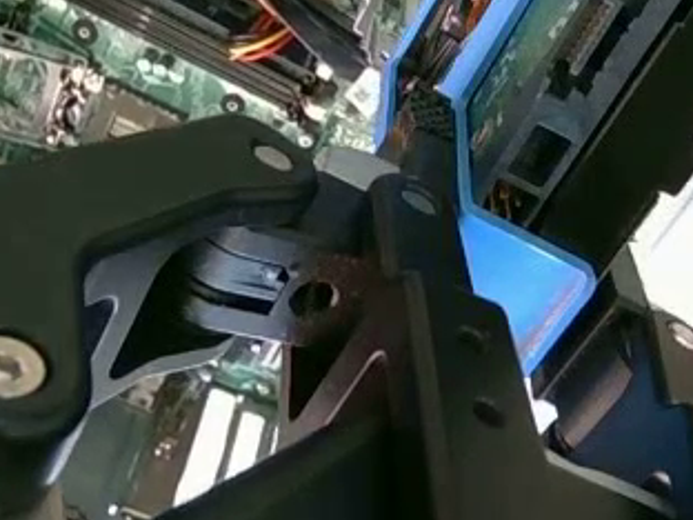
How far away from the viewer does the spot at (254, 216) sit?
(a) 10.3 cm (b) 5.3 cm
(a)
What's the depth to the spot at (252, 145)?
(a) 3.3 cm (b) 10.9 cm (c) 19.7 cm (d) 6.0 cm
(b)
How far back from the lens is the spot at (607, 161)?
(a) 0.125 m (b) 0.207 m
(a)
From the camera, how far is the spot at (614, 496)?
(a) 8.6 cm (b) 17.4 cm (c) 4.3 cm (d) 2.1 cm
(a)
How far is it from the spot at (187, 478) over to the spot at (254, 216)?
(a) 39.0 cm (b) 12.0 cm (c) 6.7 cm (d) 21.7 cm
(a)
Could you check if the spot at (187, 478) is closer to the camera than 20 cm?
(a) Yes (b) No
(b)
